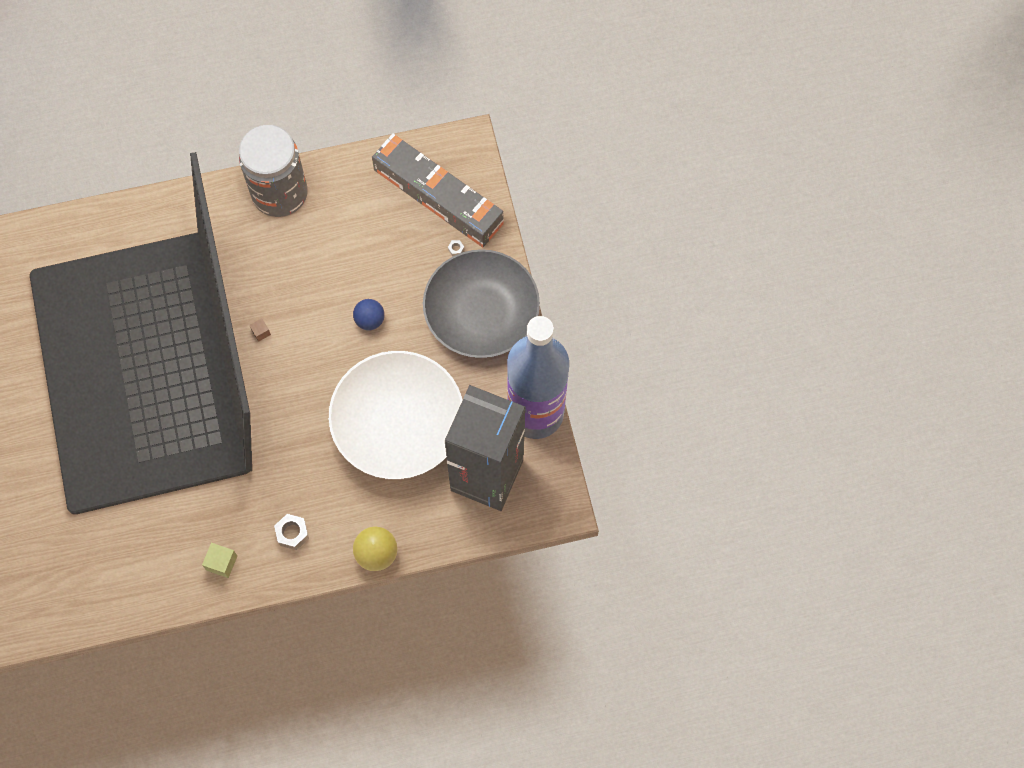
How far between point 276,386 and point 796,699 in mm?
1087

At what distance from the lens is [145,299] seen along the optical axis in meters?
2.12

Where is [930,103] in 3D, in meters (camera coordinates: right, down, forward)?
(0.805, -0.540, 3.004)

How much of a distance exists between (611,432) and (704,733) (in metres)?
0.55

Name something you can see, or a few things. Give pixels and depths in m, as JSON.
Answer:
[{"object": "nut", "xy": [284, 525], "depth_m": 2.015}, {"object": "laptop", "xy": [143, 369], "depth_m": 2.088}]

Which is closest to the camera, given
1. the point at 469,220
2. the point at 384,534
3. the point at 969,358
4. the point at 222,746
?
the point at 384,534

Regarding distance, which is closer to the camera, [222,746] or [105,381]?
[105,381]

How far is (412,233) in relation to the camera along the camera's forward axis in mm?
2171

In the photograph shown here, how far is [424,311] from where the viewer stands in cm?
209.5

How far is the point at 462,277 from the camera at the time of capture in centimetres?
213.8

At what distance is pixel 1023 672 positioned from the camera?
2.64 metres

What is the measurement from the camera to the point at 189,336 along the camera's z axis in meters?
2.10

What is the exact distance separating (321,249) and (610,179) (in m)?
0.93

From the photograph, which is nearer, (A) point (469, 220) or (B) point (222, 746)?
(A) point (469, 220)

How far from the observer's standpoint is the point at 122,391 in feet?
6.82

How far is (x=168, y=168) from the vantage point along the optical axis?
9.683ft

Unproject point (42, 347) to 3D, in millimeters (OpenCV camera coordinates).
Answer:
(-631, -49, 2099)

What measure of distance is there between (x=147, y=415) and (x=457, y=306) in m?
0.44
